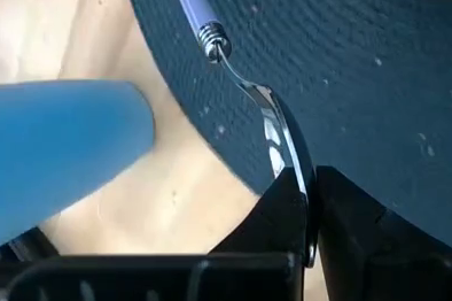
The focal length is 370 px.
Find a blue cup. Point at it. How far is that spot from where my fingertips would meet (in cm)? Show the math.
Where the fingertips would meet: pixel (314, 175), depth: about 10.9 cm
Blue cup: pixel (22, 145), depth: about 17.2 cm
Ahead = object depth - fingertip depth = 17.2 - 10.9 = 6.3 cm
Right of the fingertips: about -13.0 cm
Down from the fingertips: about -0.3 cm
Straight-line distance = sqrt(ahead^2 + right^2 + down^2) = sqrt(6.3^2 + (-13.0)^2 + (-0.3)^2) = 14.4 cm
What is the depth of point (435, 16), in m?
0.145
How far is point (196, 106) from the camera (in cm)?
21.6
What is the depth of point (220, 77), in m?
0.202
